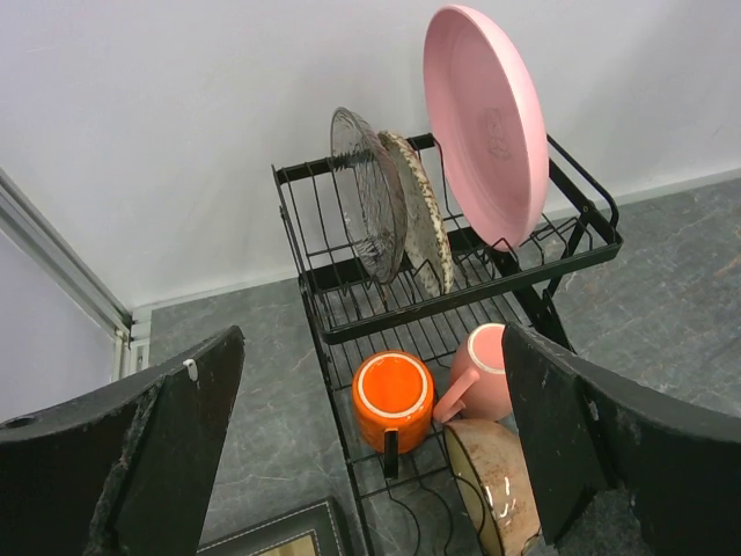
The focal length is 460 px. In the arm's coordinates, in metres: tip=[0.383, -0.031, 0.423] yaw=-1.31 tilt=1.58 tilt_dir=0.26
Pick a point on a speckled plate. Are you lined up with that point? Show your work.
Speckled plate: at (423, 213)
Where the gripper would land, going straight down: (406, 552)
Error right in the image ~ 0.029 m
Error up in the image ~ 0.186 m
Image right, in the arm's axes = (cos(yaw), sin(yaw)) = (cos(-1.31), sin(-1.31)) = (0.258, -0.966)
Image up, in the arm's axes = (-sin(yaw), cos(yaw)) = (0.966, 0.258)
Move = error right * image right + error up * image up = 0.029 * (0.258, -0.966) + 0.186 * (0.966, 0.258) = (0.187, 0.020) m
Target = tip + move = (0.383, -0.031) + (0.187, 0.020) = (0.570, -0.011) m
Distance to move = sqrt(0.187**2 + 0.020**2) = 0.188 m
Lined up (within 0.02 m)? 0.188 >= 0.02, so no
